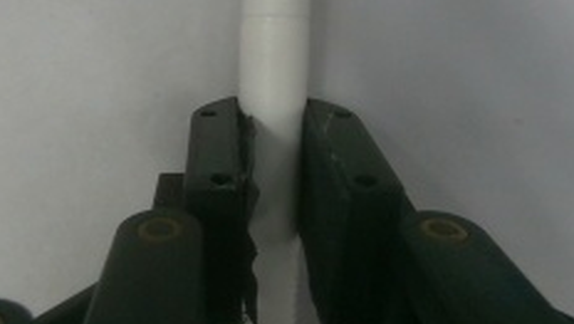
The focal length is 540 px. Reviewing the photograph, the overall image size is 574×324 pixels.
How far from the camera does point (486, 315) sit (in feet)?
0.195

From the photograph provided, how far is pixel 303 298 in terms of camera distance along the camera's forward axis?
4.02 inches

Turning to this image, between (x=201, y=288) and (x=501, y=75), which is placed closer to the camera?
(x=201, y=288)

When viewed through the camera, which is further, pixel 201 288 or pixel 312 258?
pixel 312 258

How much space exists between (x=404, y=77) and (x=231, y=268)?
2.33 inches

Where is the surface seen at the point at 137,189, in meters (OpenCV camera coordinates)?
(-0.031, 0.006, 0.111)

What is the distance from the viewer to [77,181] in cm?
10.8

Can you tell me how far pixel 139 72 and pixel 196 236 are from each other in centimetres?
5.1

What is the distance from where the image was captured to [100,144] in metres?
0.108

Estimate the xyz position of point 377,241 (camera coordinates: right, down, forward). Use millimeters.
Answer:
(12, 10, 75)

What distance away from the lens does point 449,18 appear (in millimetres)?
114

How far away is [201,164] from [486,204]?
0.071 meters

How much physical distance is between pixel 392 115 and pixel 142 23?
55 millimetres

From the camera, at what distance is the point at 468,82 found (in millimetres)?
116

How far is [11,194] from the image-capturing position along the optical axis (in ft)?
0.351

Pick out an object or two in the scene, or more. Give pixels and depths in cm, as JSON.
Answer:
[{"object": "white marker", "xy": [278, 8], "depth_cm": 8.0}]

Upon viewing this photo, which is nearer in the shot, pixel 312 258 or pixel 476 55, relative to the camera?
pixel 312 258

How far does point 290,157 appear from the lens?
0.287 ft
